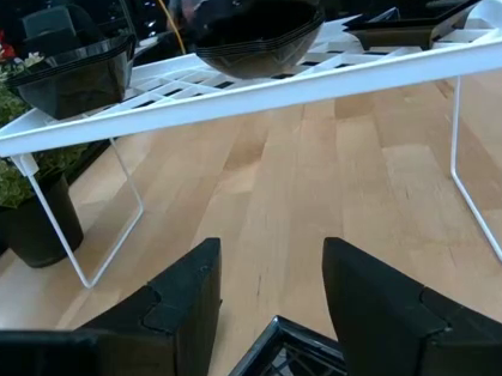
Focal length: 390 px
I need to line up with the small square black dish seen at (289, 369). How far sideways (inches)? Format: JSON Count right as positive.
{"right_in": 0.8}

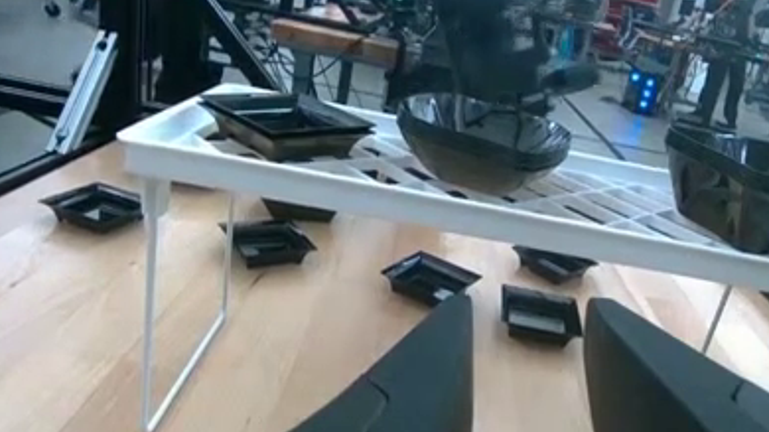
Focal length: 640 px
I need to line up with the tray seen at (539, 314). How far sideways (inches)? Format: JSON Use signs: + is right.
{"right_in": 1.7}

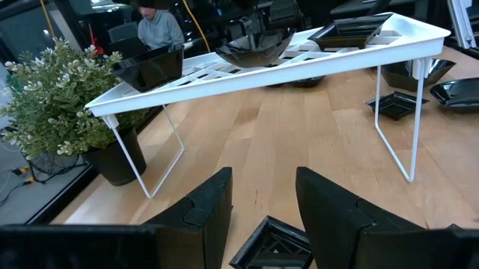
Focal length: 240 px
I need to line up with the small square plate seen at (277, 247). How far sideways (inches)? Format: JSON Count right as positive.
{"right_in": 0.9}

